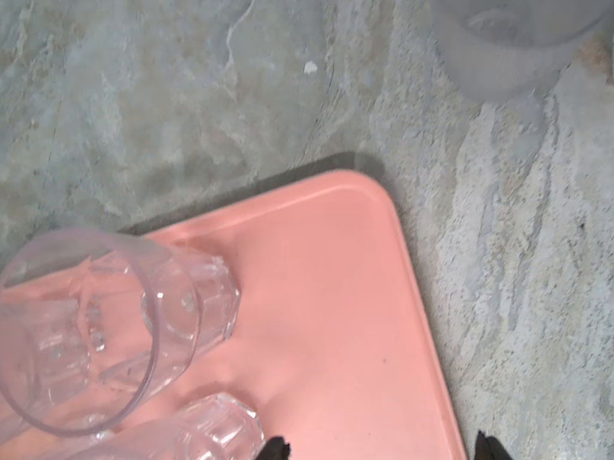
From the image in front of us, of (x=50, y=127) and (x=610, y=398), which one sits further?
(x=50, y=127)

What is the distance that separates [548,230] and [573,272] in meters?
0.03

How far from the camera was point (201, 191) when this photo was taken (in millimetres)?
283

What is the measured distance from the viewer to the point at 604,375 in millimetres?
202

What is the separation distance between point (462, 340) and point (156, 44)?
272mm

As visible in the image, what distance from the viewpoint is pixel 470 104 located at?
0.23 m

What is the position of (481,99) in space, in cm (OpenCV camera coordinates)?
(10.4, -7.2, 22.1)

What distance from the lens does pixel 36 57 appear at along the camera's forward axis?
32.5 cm

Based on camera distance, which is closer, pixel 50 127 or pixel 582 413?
pixel 582 413

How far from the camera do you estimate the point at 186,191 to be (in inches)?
11.27

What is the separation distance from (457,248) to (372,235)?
0.05m

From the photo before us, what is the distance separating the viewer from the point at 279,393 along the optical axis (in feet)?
0.85

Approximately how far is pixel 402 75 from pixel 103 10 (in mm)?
216

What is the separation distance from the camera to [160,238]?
0.28 m

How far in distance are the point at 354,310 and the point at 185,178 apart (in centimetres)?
14.0

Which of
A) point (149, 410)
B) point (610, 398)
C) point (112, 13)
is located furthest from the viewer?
point (112, 13)

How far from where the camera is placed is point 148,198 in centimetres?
29.5

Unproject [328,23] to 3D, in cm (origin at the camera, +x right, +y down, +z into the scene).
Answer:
(1.6, -12.5, 25.9)

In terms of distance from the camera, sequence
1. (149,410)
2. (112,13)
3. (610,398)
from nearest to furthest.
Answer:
(610,398)
(149,410)
(112,13)

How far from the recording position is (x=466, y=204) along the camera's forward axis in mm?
229

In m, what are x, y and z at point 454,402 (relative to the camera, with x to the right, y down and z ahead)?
(0.089, 0.097, 0.228)

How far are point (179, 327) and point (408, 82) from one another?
181 mm

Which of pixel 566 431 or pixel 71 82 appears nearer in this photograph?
pixel 566 431
